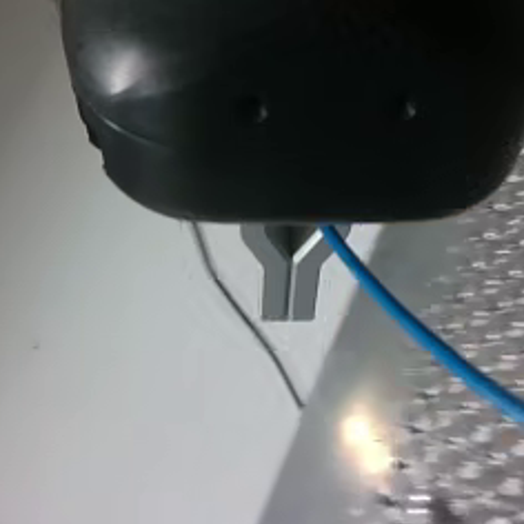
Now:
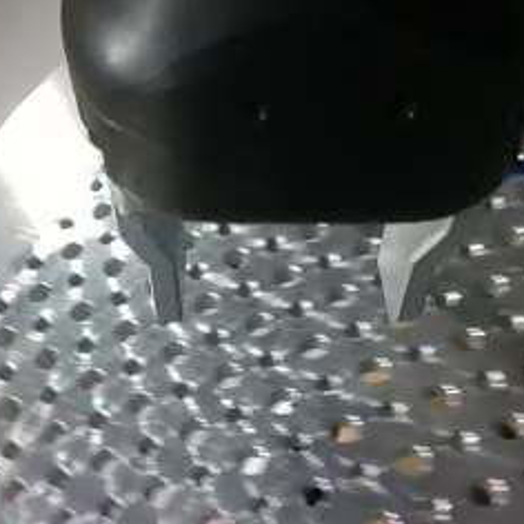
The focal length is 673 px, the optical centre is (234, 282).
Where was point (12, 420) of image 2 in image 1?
out of view
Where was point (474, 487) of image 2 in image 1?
out of view
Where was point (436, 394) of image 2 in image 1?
out of view
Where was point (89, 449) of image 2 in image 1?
out of view
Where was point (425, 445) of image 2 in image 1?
out of view
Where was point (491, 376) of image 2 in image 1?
out of view
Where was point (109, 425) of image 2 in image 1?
out of view
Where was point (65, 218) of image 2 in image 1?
out of view
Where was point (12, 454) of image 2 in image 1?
out of view
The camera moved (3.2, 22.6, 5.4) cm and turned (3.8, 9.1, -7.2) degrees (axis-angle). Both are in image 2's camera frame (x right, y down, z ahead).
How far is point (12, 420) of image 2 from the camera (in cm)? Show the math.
Same point in image 1: out of view, so can't triangulate
Estimated depth ≈ 21.8 cm
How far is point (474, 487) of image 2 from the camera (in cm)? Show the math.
Same point in image 1: out of view, so can't triangulate
Estimated depth ≈ 17.9 cm
